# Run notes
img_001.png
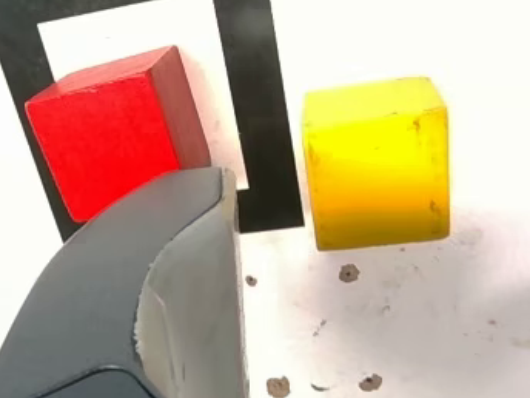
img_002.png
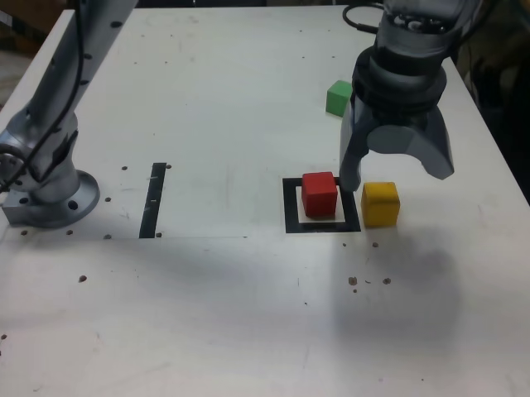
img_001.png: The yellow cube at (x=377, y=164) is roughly 39mm across.
